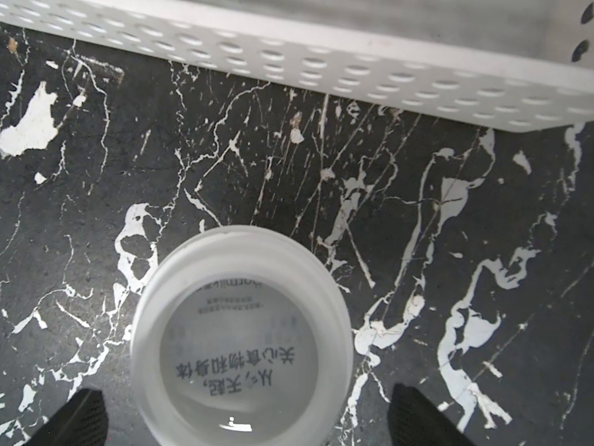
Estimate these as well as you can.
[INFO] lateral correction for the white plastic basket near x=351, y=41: right
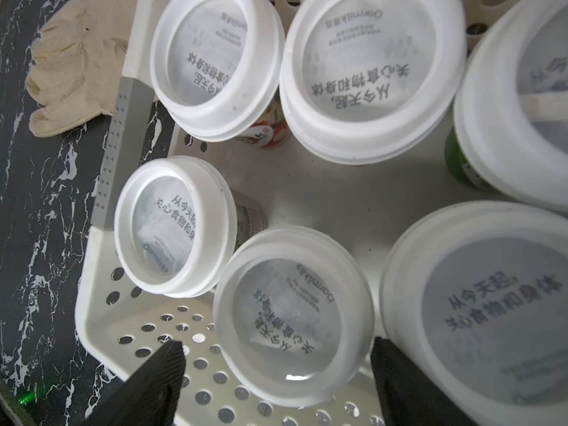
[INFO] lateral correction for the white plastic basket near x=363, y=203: right
